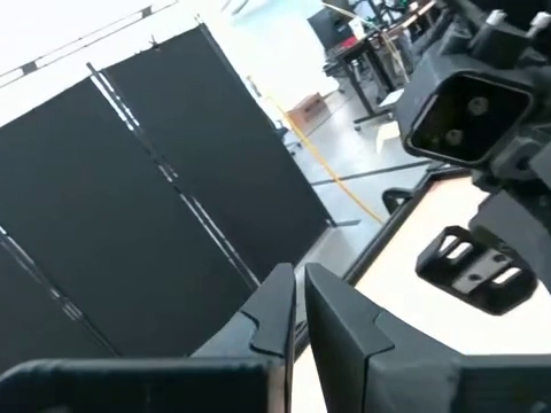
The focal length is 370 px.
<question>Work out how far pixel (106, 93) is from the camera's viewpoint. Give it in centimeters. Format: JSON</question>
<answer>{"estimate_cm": 216.0}</answer>
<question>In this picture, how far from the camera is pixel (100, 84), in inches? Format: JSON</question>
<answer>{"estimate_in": 84.5}</answer>
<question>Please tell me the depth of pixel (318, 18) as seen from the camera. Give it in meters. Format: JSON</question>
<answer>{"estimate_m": 4.975}</answer>
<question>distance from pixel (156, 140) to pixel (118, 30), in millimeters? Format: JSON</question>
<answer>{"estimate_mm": 973}</answer>
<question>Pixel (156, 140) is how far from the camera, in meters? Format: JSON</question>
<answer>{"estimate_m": 2.290}</answer>
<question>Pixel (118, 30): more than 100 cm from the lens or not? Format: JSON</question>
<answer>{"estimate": true}</answer>
